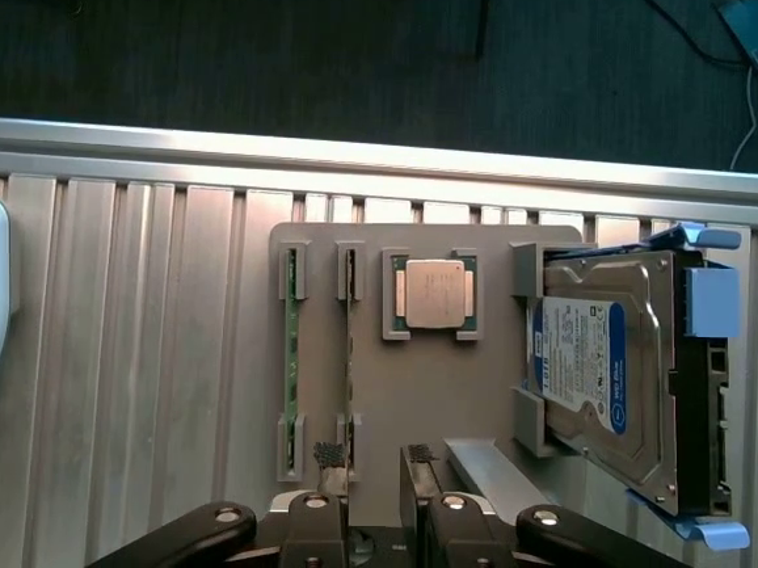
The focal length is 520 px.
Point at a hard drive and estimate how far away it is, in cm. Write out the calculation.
Pixel: (630, 385)
Endpoints: (624, 254), (629, 487)
Apparent size = sqrt((629 - 624)**2 + (487 - 254)**2) = 233 px
Physical size ~ 10.1 cm
Depth = focal length * physical size / apparent size = 520 * 10.1 / 233 = 22.5 cm
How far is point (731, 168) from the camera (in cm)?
126.9
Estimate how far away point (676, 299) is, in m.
0.196
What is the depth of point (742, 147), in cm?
127.9
